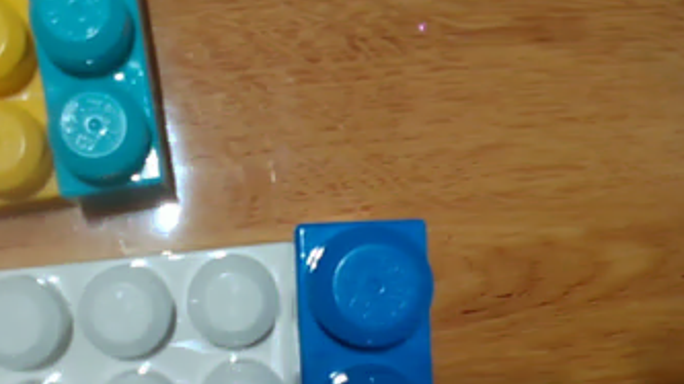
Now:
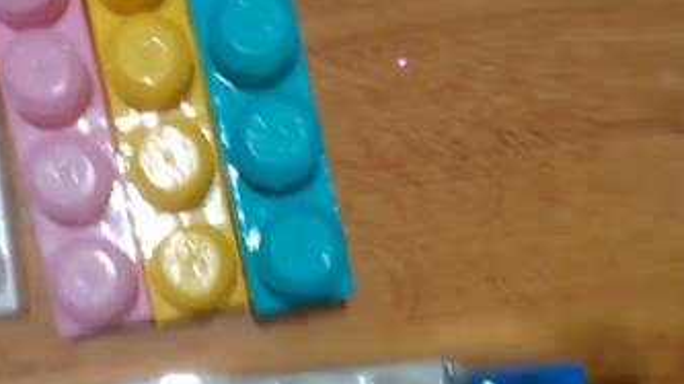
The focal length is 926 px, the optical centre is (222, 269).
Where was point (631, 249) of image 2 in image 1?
[482, 162]
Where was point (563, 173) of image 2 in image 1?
[415, 81]
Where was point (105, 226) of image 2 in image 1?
out of view
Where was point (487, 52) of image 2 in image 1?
out of view
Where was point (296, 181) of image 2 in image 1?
[99, 61]
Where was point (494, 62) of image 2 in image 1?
out of view
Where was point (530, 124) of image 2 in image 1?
[384, 28]
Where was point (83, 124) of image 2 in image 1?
out of view
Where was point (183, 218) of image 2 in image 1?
out of view
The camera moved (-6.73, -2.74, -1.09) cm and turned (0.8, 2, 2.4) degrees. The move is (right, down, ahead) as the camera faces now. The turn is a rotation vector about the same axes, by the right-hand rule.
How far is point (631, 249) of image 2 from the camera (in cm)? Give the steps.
Match in image 1: (482, 162)
Lens distortion: small
With the camera's turn undone = (482, 162) rotated by (-0.8, -2, -2.4) degrees = (443, 166)
Disparity in x = 443 - 631 = -188 px
Pixels from centre = 443 - 222 = 221 px
Depth = (focal length · move right - pixels from centre · move ahead) / disparity = (926 · (-6.73) - 221 · (-1.09)) / (-188) = (-6231.98 - (-240.89)) / (-188) = -5991.09 / (-188) = 31.9 cm
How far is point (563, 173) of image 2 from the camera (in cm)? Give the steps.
Match in image 1: (415, 81)
Lens distortion: small
With the camera's turn undone = (415, 81) rotated by (-0.8, -2, -2.4) degrees = (373, 88)
Disparity in x = 373 - 563 = -190 px
Pixels from centre = 373 - 222 = 151 px
Depth = (focal length · move right - pixels from centre · move ahead) / disparity = (926 · (-6.73) - 151 · (-1.09)) / (-190) = (-6231.98 - (-164.59)) / (-190) = -6067.39 / (-190) = 31.9 cm
